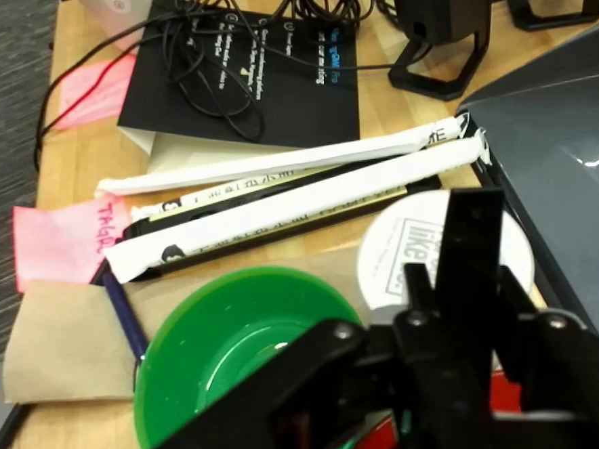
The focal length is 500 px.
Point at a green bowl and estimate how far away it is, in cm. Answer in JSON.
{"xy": [253, 309], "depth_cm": 29.1}
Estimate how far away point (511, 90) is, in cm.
36.9
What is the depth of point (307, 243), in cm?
34.2
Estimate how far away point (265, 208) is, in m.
0.323
